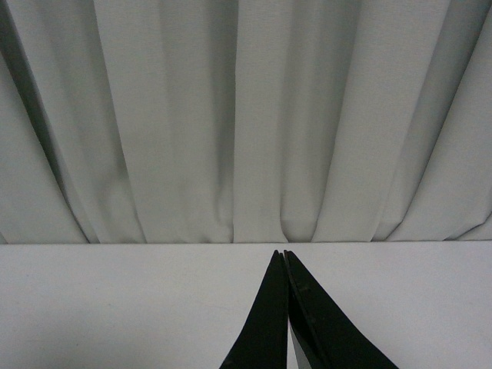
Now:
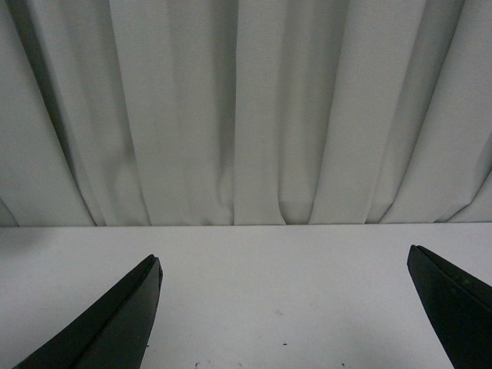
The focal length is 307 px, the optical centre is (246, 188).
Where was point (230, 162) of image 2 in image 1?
[228, 179]
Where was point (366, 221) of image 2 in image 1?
[372, 239]
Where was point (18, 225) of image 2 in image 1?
[7, 242]
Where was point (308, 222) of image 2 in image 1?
[311, 240]
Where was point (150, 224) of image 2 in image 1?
[145, 241]
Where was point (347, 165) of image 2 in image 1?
[354, 184]
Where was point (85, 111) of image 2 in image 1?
[73, 127]
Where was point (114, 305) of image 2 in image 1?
on the gripper
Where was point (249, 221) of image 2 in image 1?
[249, 239]
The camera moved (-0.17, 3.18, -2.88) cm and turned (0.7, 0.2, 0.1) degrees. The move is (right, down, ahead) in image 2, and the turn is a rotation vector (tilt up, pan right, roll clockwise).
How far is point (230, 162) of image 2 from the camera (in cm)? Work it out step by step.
Same point in image 1: (228, 179)
Lens distortion: small
With the camera's turn undone = (228, 179) rotated by (-0.7, -0.2, -0.1) degrees = (227, 183)
Disparity in y = 183 - 162 = 21 px
Pixels from centre = 183 - 188 = -5 px
Depth = (focal length * move down - pixels from centre * move ahead) / disparity = (307 * 3.18 - (-5) * (-2.88)) / 21 = (976.26 - 14.4) / 21 = 961.86 / 21 = 45.8 cm
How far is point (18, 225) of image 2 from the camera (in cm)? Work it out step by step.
Same point in image 1: (7, 242)
Lens distortion: small
With the camera's turn undone = (7, 242) rotated by (-0.7, -0.2, -0.1) degrees = (5, 246)
Disparity in y = 246 - 225 = 21 px
Pixels from centre = 246 - 188 = 58 px
Depth = (focal length * move down - pixels from centre * move ahead) / disparity = (307 * 3.18 - 58 * (-2.88)) / 21 = (976.26 - (-167.04)) / 21 = 1143.3 / 21 = 54.4 cm
